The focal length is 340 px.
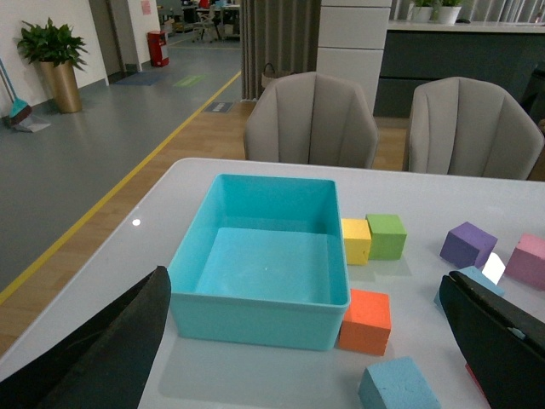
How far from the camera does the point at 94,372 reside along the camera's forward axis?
6.5 centimetres

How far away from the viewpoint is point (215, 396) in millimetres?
410

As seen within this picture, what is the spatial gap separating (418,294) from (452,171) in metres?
0.67

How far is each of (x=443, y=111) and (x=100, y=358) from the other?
1136mm

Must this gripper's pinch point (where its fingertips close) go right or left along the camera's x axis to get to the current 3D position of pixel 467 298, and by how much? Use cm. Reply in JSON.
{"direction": "right", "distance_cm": 4.2}

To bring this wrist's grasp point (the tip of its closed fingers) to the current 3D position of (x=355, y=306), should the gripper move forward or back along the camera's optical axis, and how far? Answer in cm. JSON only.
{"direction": "forward", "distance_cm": 34.9}

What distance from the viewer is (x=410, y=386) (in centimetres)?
35.4

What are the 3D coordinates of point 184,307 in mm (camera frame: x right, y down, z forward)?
(-111, 123, 428)

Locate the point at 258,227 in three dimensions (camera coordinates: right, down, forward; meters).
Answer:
(-0.028, 0.037, 0.708)

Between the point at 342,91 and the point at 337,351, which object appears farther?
the point at 342,91

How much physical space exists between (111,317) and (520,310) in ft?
0.31

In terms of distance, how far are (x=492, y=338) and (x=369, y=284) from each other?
1.678 ft

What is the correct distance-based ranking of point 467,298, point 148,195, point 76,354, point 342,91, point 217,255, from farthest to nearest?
point 342,91 → point 148,195 → point 217,255 → point 467,298 → point 76,354

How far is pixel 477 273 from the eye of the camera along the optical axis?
1.664ft

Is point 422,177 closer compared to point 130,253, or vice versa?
point 130,253

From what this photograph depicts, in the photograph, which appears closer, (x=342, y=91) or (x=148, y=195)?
(x=148, y=195)

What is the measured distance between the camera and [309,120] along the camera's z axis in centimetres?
102.5

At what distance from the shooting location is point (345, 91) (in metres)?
0.98

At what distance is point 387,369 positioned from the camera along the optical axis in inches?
14.64

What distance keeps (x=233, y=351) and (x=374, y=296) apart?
0.675 ft

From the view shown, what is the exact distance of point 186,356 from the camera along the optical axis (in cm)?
45.5

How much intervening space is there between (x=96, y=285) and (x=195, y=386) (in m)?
0.26

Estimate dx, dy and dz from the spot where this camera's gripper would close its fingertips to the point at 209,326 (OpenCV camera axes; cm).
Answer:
(-9.1, 13.4, 34.8)

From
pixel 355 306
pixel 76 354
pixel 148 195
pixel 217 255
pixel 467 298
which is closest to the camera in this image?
pixel 76 354

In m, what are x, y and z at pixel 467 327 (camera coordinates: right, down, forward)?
(0.051, 0.031, 0.089)

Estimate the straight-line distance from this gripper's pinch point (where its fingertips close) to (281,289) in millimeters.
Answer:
469

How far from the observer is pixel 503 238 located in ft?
2.25
